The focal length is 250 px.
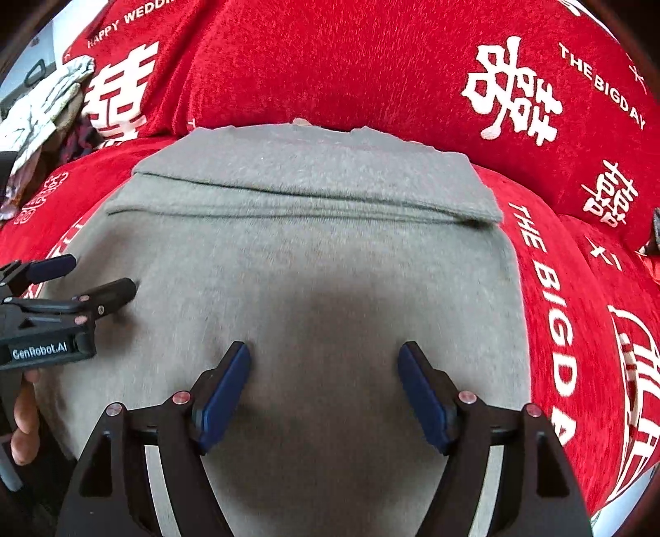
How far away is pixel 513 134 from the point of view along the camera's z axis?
258 mm

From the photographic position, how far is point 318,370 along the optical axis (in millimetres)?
113

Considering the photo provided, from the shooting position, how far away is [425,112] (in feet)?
0.960

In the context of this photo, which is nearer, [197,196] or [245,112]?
[197,196]

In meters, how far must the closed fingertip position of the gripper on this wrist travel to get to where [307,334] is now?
0.015

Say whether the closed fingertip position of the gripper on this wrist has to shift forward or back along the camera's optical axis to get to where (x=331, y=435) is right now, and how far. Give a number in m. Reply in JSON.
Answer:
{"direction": "back", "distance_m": 0.033}

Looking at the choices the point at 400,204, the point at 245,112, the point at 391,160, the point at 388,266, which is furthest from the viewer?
the point at 245,112

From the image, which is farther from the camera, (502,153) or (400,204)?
(502,153)

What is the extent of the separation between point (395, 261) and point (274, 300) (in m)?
0.076

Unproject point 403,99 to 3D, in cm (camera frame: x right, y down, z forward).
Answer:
(11.5, -26.3, 28.7)

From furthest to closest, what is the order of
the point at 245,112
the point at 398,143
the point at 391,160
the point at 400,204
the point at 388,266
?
the point at 245,112 → the point at 398,143 → the point at 391,160 → the point at 400,204 → the point at 388,266

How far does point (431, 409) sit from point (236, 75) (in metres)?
0.489

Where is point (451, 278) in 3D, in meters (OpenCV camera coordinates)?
(0.079, -0.002, 0.144)

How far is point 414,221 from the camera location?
17.7 cm

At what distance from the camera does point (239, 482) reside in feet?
0.266

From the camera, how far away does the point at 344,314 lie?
130 mm

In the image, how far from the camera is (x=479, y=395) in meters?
0.102

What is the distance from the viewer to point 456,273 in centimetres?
14.7

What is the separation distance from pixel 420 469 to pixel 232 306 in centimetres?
12.6

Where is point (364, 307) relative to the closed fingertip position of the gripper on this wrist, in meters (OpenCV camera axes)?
(0.020, -0.023, 0.003)

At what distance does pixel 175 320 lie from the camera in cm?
12.7

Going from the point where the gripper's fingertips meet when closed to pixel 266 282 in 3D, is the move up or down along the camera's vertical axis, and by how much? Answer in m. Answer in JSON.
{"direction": "up", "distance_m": 0.036}

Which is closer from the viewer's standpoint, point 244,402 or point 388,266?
point 244,402

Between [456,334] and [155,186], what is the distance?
0.278m

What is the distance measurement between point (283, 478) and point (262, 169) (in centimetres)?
21.9

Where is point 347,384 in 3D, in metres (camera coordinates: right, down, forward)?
(0.011, 0.047, 0.109)

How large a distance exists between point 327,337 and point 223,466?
81 mm
